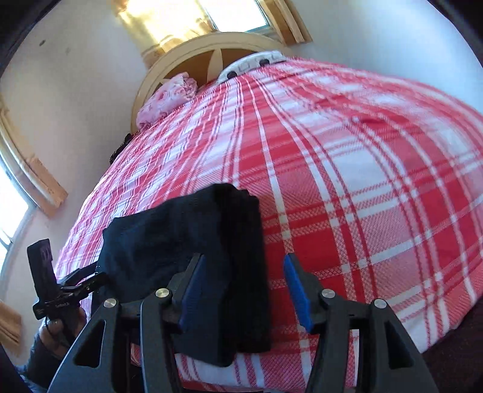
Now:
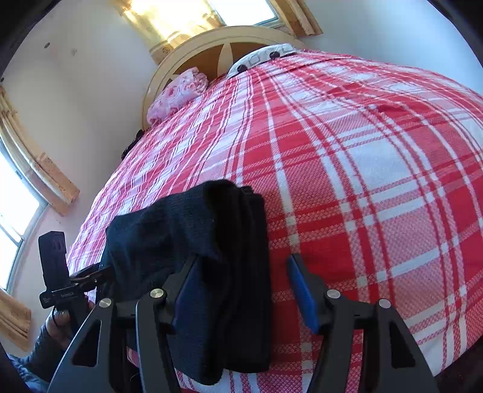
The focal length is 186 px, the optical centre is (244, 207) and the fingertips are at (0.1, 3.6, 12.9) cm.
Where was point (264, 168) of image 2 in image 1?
[258, 173]
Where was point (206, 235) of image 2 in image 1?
[210, 235]
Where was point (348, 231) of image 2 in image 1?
[332, 227]
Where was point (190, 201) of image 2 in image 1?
[197, 203]
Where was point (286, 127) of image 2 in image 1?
[276, 137]
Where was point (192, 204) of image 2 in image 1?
[201, 207]
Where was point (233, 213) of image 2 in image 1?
[237, 213]
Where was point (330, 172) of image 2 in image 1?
[317, 178]
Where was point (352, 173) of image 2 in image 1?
[336, 178]
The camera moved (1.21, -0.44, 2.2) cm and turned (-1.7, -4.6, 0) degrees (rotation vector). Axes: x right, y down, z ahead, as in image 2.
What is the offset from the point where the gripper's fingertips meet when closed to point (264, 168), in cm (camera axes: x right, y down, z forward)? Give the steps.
Same point in image 1: (258, 173)
Lens distortion: small
Without the rotation = (258, 173) rotated by (1.7, 4.6, 0) degrees = (273, 167)
Shift in x = 273 − 264 = 9 px, too small to triangulate
Estimated depth ≈ 17.7 cm
Right of the camera = (x − centre x) × depth ÷ focal length = (264 − 244) × 17.7 ÷ 186 = 1.9 cm
Down from the camera = (y − centre y) × depth ÷ focal length = (168 − 207) × 17.7 ÷ 186 = -3.7 cm
From the fingertips = (right, down, depth) − fingertips = (1.9, -3.7, 17.7) − (0.1, 3.6, 12.9) = (1.8, -7.3, 4.8) cm
Between the fingers? no
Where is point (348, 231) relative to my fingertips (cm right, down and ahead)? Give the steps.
Same point in image 1: (332, 227)
Lens distortion: too large to triangulate
Estimated depth ≈ 11.3 cm
Right of the camera ≈ 7.2 cm
Down from the camera ≈ 1.7 cm
From the fingertips = (right, down, depth) − fingertips = (7.2, 1.7, 11.3) − (0.1, 3.6, 12.9) = (7.1, -1.9, -1.6) cm
Between the fingers? no
